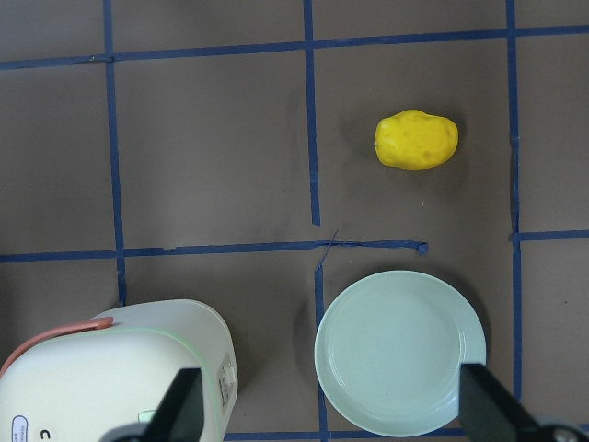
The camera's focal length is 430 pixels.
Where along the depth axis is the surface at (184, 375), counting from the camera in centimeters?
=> Maybe 13.9 cm.
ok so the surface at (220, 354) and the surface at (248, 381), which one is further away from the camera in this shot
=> The surface at (248, 381) is more distant.
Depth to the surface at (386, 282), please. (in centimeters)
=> 49.8 cm, roughly.
